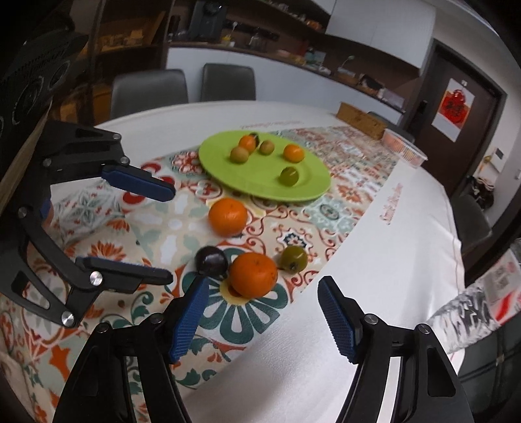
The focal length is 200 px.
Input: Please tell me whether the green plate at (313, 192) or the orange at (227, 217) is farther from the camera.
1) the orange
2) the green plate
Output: 2) the green plate
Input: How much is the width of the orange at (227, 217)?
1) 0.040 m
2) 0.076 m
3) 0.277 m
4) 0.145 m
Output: 1) 0.040 m
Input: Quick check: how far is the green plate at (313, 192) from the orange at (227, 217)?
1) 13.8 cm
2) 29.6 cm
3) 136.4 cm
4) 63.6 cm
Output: 1) 13.8 cm
